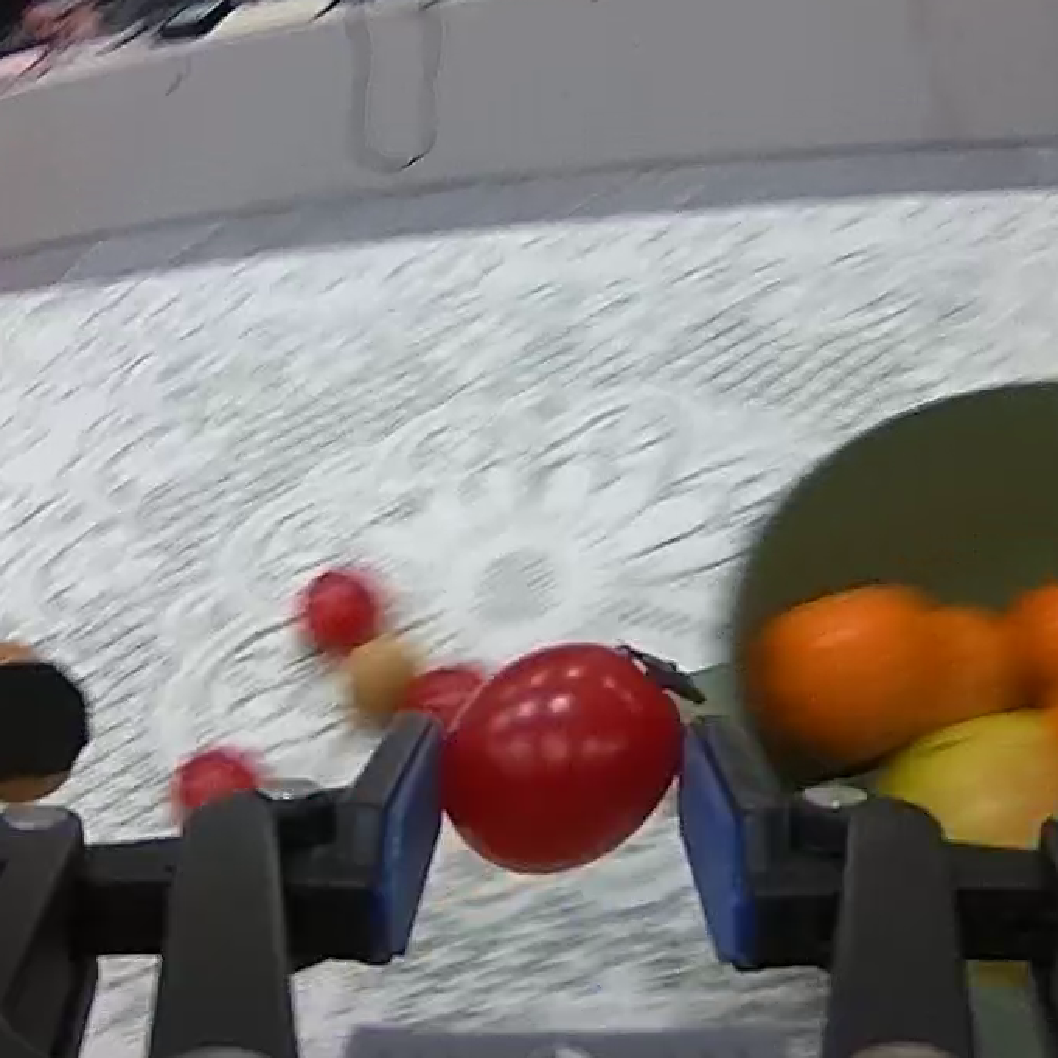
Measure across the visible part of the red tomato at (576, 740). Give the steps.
True size ≈ 3.0 cm
Endpoints: (470, 846), (644, 673)
Size in pixels = √((644 − 470)² + (846 − 673)²) = 245 px
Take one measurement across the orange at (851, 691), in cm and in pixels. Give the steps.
True size ≈ 3.9 cm
Endpoints: (834, 593), (864, 760)
Size in pixels = √((864 − 834)² + (760 − 593)²) = 170 px
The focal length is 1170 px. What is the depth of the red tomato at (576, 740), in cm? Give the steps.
Distance from the camera = focal length × true size ÷ size in pixels = 1170 × 3.0 ÷ 245 = 14.3 cm
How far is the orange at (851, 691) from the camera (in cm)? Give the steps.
Distance from the camera = focal length × true size ÷ size in pixels = 1170 × 3.9 ÷ 170 = 26.8 cm
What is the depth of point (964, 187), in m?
1.603
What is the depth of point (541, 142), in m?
1.784
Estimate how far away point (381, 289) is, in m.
0.608
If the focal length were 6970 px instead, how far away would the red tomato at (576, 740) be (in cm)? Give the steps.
Distance from the camera = focal length × true size ÷ size in pixels = 6970 × 3.0 ÷ 245 = 85.3 cm
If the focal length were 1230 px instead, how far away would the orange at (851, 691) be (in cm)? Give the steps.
Distance from the camera = focal length × true size ÷ size in pixels = 1230 × 3.9 ÷ 170 = 28.2 cm
